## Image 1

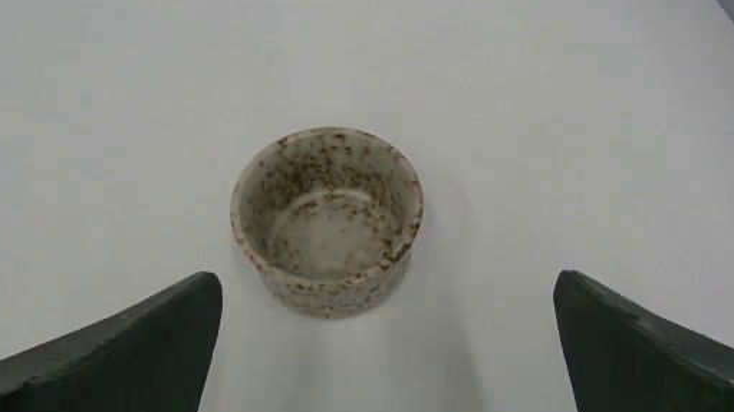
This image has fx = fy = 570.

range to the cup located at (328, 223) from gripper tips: 10 centimetres
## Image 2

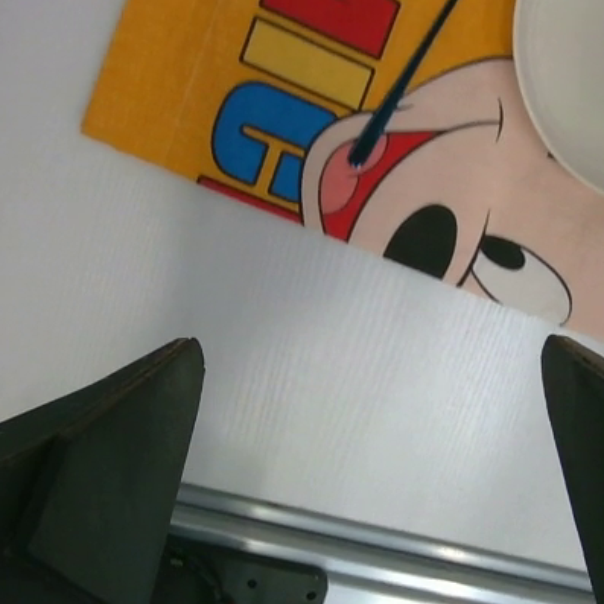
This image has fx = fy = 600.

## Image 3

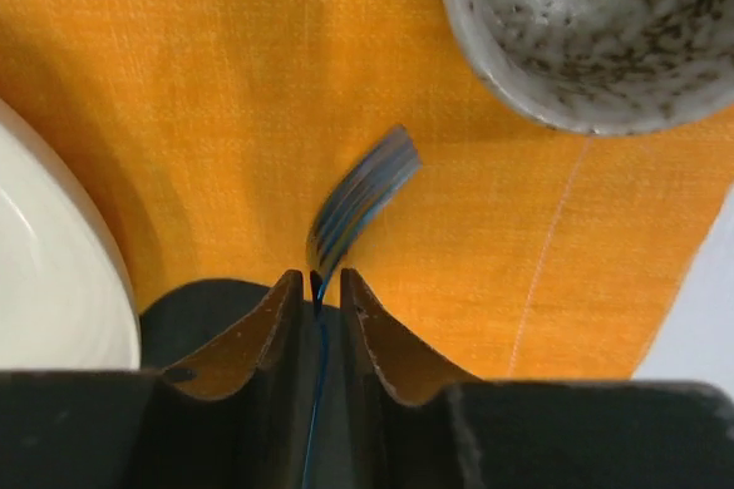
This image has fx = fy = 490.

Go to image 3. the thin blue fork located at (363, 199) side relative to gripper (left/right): right
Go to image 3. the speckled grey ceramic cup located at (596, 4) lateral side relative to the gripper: right
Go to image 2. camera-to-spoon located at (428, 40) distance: 34 centimetres
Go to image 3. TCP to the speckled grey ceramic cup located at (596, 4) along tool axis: 3 centimetres
